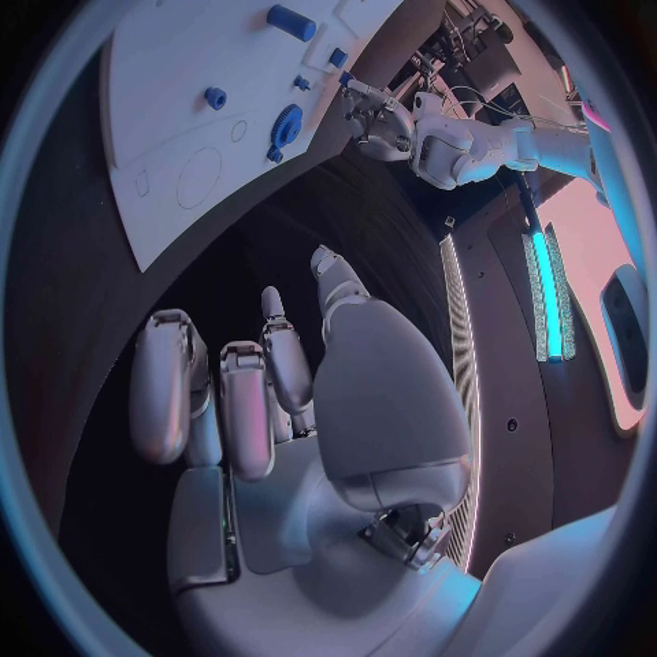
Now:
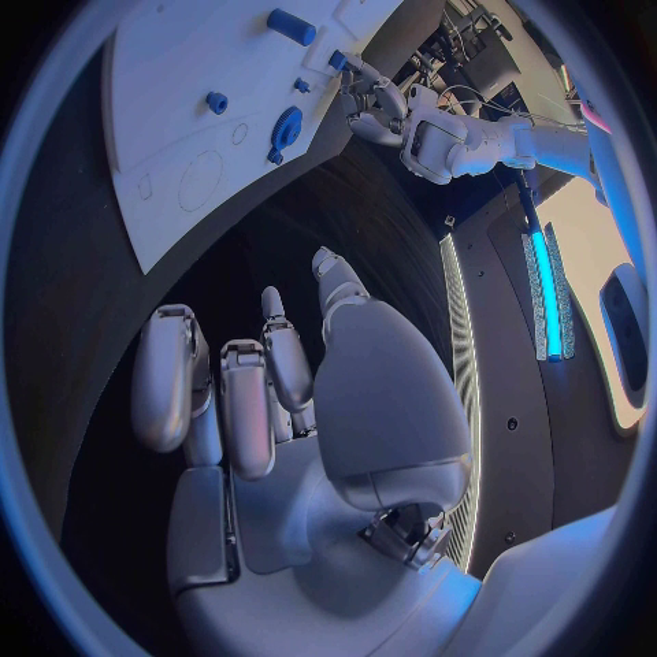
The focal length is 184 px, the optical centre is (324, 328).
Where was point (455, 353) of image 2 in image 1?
[455, 356]
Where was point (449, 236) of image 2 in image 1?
[449, 236]
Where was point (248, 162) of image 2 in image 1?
[247, 159]
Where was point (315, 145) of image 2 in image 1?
[315, 144]
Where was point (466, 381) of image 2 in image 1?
[466, 383]
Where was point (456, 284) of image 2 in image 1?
[456, 285]
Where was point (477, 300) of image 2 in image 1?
[476, 301]
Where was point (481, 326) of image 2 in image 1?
[481, 328]
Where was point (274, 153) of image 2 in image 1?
[273, 151]
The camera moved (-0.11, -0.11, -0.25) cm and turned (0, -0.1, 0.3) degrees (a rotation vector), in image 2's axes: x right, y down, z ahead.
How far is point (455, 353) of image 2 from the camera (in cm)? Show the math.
Match in image 1: (455, 356)
Lens distortion: too large to triangulate
Depth ≈ 185.1 cm
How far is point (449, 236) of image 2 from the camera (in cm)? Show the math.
Match in image 1: (449, 236)
Lens distortion: too large to triangulate
Depth ≈ 261.7 cm
